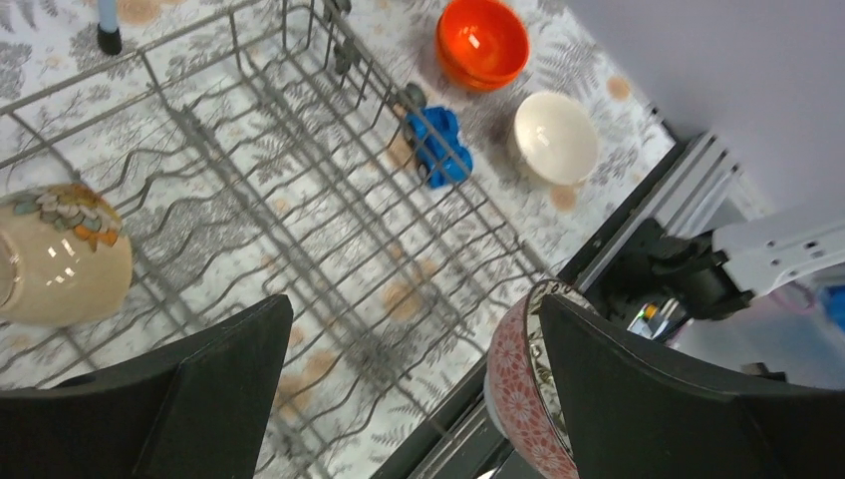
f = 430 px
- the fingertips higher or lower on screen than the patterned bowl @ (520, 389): higher
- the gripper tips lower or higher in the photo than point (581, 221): lower
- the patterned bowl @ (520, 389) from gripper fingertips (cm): 8.7
